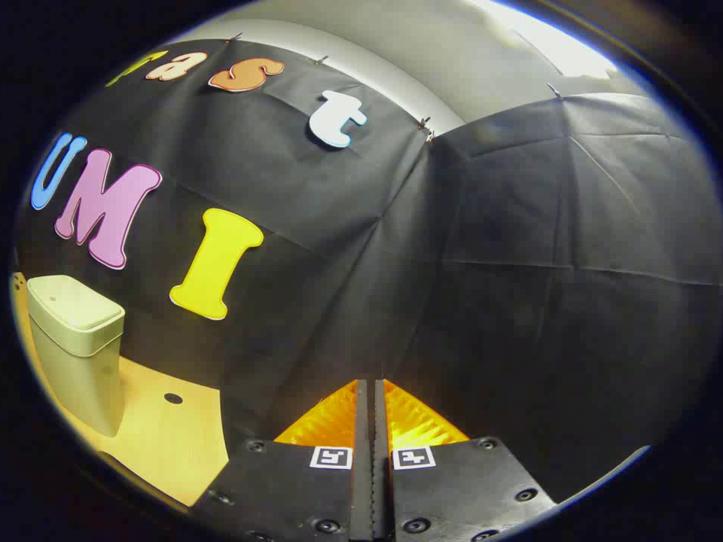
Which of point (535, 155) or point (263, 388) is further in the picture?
point (263, 388)

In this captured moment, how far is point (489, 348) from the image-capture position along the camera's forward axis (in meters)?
0.39

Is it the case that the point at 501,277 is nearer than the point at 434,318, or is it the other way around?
the point at 501,277

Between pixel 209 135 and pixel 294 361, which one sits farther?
pixel 294 361

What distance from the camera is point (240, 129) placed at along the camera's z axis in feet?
1.59

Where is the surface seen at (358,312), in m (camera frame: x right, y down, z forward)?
(-0.009, 0.126, 0.648)

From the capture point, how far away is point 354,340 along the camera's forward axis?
63.7 centimetres

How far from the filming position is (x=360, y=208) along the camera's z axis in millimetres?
680

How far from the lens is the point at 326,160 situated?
61.9cm

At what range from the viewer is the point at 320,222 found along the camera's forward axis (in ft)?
2.08

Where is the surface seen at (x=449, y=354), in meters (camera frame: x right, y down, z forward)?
(0.189, 0.203, 0.467)

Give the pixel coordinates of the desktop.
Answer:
(166, 436)

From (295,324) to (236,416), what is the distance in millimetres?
420

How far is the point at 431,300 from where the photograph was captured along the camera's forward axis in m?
0.57

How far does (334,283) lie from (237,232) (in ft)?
1.00

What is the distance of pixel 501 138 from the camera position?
47.5 centimetres

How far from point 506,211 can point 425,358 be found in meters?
0.42

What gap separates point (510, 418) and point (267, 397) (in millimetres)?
657
